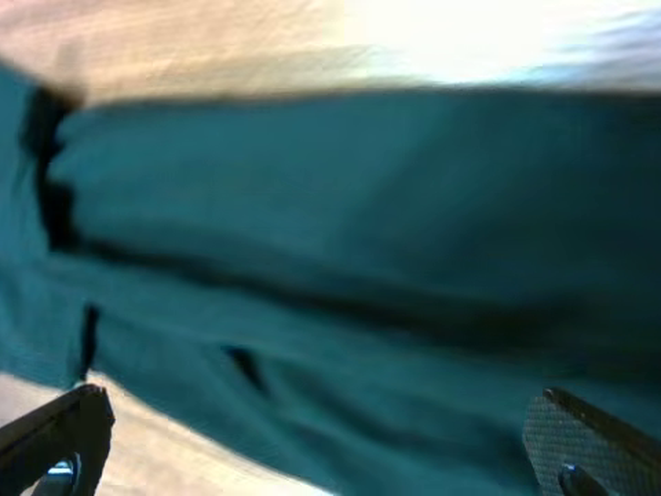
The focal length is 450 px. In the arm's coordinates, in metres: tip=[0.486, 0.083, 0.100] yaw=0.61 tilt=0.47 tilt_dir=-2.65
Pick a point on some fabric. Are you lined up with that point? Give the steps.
Fabric: pixel (405, 207)
Going straight down, the gripper lands at: (431, 254)
Error right in the image ≈ -0.012 m
Error up in the image ≈ 0.017 m
Image right, in the arm's axes = (cos(yaw), sin(yaw)) = (cos(0.61), sin(0.61)) = (0.820, 0.573)
Image up, in the arm's axes = (-sin(yaw), cos(yaw)) = (-0.573, 0.820)
Move = error right × image right + error up × image up = -0.012 × (0.820, 0.573) + 0.017 × (-0.573, 0.820) = (-0.020, 0.007) m
Goal = tip + move = (0.486, 0.083) + (-0.020, 0.007) = (0.466, 0.090) m
Length of the move = √((-0.020)² + 0.007²) = 0.021 m
Lined up (within 0.02 m)? 0.021 ≥ 0.02, so no
